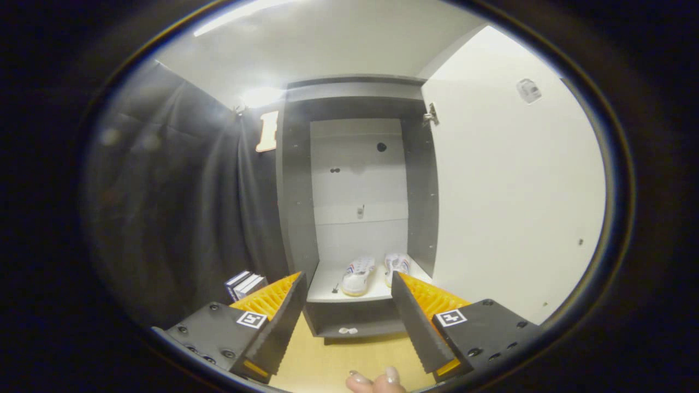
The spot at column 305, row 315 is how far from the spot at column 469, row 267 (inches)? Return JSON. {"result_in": 16.1}
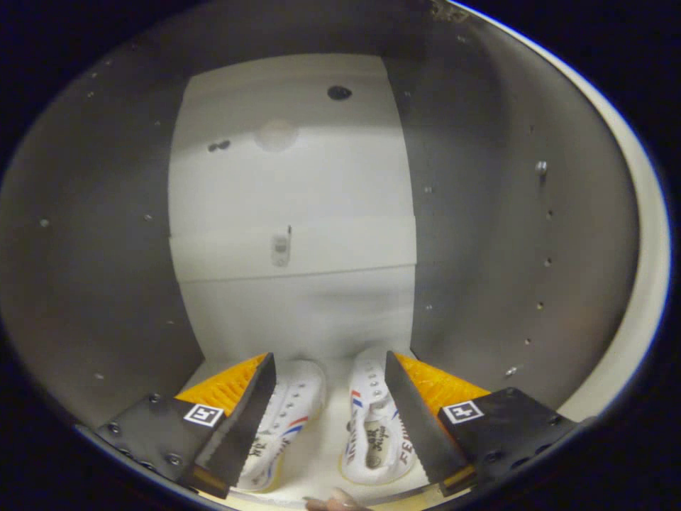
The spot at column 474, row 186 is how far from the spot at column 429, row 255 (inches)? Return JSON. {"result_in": 4.9}
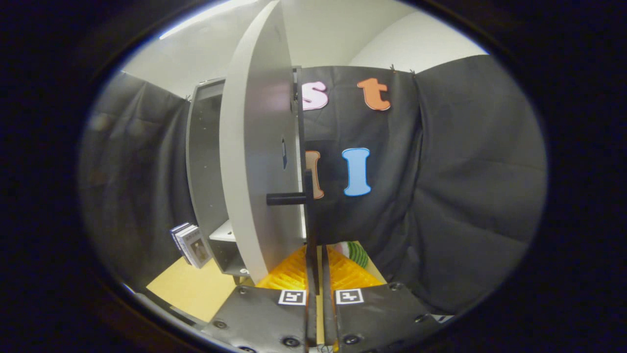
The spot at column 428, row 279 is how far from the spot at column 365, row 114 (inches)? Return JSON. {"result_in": 47.6}
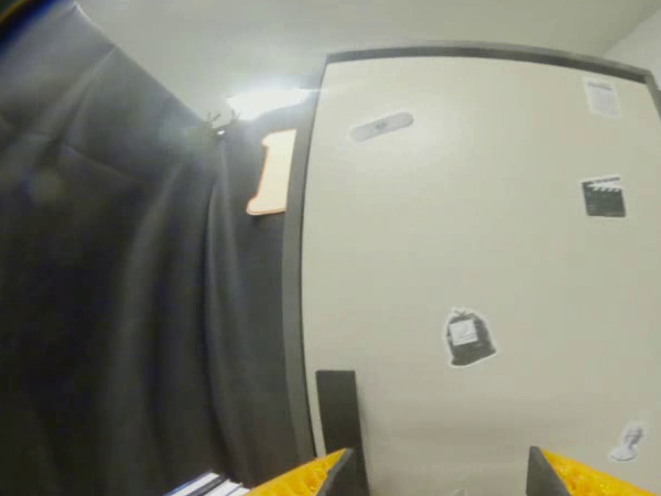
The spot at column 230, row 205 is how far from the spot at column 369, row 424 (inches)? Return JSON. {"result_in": 34.6}
